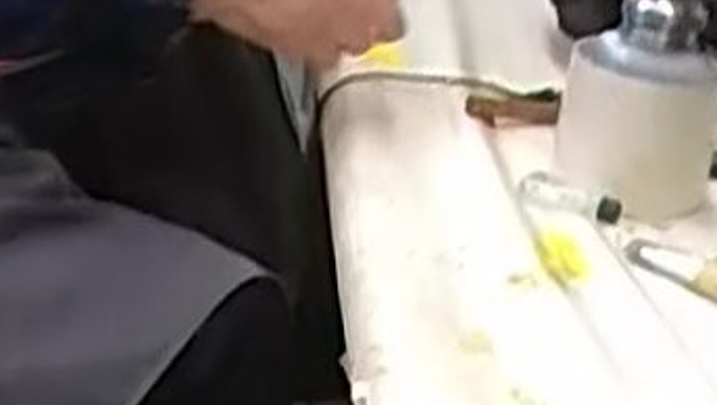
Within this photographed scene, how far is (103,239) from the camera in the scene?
91.8cm

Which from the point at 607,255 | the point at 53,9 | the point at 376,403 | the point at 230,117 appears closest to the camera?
the point at 376,403

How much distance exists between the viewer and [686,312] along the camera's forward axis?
627 millimetres

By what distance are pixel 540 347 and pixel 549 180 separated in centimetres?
18.4

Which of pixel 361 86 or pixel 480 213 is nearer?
pixel 480 213

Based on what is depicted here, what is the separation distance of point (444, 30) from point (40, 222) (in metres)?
0.396

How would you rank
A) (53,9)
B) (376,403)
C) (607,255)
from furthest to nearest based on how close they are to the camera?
(53,9) → (607,255) → (376,403)

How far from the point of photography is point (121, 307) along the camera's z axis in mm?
891

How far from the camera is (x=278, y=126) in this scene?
90.0 cm

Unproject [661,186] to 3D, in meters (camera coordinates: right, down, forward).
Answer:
(0.152, -0.008, 0.726)

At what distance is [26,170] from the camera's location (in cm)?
93.4

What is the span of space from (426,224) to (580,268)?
0.081 meters

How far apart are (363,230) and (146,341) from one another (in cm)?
25.7

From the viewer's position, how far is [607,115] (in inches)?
28.19

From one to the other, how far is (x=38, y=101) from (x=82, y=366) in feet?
0.579

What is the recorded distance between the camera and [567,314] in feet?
1.955

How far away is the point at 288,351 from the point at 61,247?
16.3cm

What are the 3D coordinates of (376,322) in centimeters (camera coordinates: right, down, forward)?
(0.7, 4.8, 57.0)

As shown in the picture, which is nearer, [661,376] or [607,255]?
[661,376]

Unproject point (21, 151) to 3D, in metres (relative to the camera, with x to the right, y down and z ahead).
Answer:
(-0.220, -0.033, 0.924)

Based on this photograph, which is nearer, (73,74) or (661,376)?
(661,376)

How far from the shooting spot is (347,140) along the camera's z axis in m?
0.807

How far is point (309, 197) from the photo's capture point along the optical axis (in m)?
0.867
